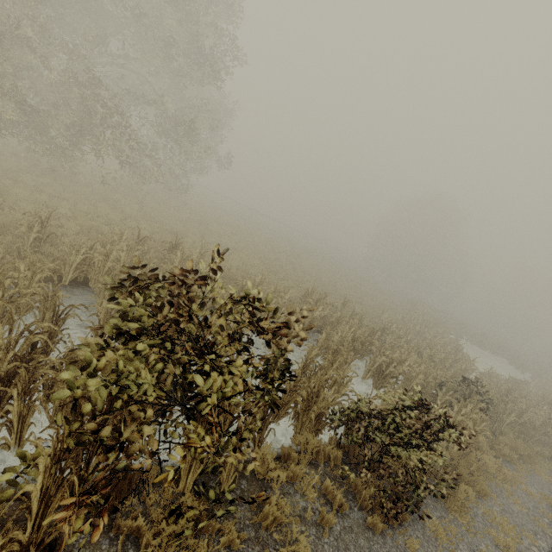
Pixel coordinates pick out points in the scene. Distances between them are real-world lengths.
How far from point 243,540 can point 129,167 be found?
2005cm

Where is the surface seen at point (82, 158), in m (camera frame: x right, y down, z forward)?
(-11.14, -6.77, 15.88)

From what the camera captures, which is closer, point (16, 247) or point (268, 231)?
point (16, 247)

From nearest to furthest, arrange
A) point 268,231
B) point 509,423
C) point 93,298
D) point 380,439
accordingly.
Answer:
point 380,439 < point 93,298 < point 509,423 < point 268,231

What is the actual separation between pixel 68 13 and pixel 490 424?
2925cm

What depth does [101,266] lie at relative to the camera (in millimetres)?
8086

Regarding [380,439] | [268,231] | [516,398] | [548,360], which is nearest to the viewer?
[380,439]

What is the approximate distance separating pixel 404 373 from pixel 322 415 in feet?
19.5

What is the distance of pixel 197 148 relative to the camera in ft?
55.7

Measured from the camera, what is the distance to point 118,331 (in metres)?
3.59

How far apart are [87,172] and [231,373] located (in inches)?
871

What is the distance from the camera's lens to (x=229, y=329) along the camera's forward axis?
4.66 metres

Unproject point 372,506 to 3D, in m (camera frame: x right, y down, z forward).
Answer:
(2.03, 4.86, 5.81)

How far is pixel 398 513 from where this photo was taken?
5.27 meters

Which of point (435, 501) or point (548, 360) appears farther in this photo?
point (548, 360)

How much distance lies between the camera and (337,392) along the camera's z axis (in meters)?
8.69

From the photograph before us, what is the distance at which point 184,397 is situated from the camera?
12.7 ft

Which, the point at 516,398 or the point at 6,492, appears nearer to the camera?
the point at 6,492

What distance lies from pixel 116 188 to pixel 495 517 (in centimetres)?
2417

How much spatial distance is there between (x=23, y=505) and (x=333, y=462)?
5776 millimetres

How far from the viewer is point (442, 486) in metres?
5.58

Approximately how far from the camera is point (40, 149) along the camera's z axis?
14320mm
